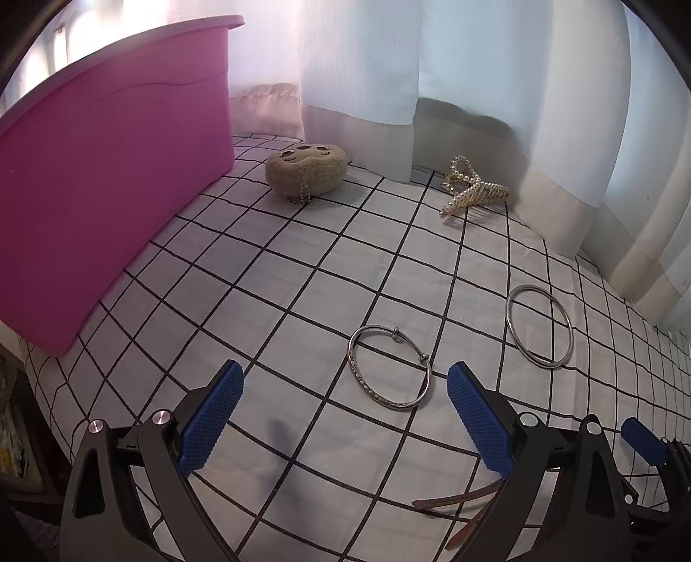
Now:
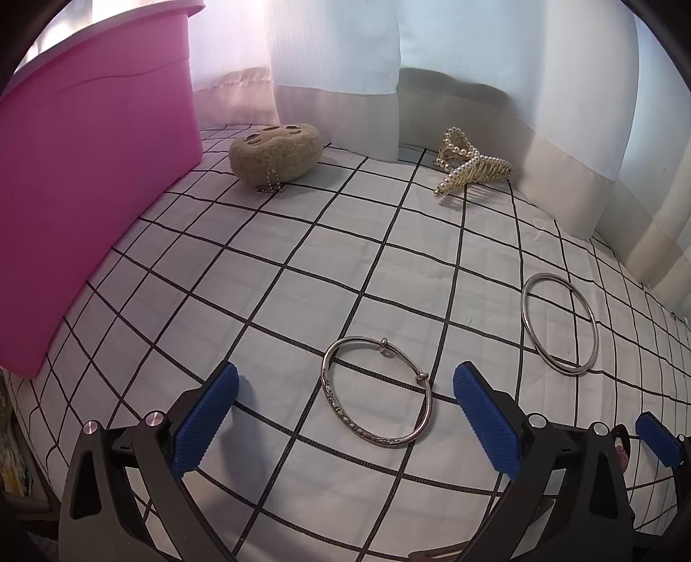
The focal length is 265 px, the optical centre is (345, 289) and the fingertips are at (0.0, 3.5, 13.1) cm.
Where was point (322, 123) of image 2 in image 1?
[347, 145]
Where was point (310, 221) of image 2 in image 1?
[336, 232]
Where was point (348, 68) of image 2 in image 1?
[374, 100]
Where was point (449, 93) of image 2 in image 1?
[459, 123]
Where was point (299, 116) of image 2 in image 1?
[325, 135]
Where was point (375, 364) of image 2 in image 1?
[388, 347]
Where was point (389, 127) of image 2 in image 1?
[404, 151]
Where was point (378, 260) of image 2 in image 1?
[392, 268]
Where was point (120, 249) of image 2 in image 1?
[158, 242]
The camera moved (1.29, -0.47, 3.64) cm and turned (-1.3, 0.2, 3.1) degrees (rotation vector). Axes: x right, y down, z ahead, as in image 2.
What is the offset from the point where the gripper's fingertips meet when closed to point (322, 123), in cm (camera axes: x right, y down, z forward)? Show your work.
Match in image 1: (347, 145)
Lens distortion: too large to triangulate
Depth ~ 21.6 cm
Right of the camera ~ -2.2 cm
Down from the camera ~ -15.7 cm
From the fingertips = (right, down, depth) - fingertips = (-2.2, -15.7, 21.6) - (0.0, 3.5, 13.1) = (-2.2, -19.2, 8.5) cm
Would closing now pinch that exact spot? no
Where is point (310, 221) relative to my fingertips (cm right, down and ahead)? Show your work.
Match in image 1: (336, 232)
Lens distortion: small
Without the rotation = (336, 232) rotated by (1.3, -0.2, -3.1) degrees = (332, 226)
Shift in x = 332 - 310 = 22 px
Pixels from centre = 332 - 345 = -13 px
Depth = (focal length * move right - pixels from centre * move ahead) / shift = (265 * 1.29 - (-13) * 3.64) / 22 = (341.85 - (-47.32)) / 22 = 389.17 / 22 = 17.7 cm
Right of the camera ~ -2.4 cm
Down from the camera ~ -4.7 cm
From the fingertips = (right, down, depth) - fingertips = (-2.4, -4.7, 17.7) - (0.0, 3.5, 13.1) = (-2.4, -8.2, 4.6) cm
Would closing now pinch that exact spot? no
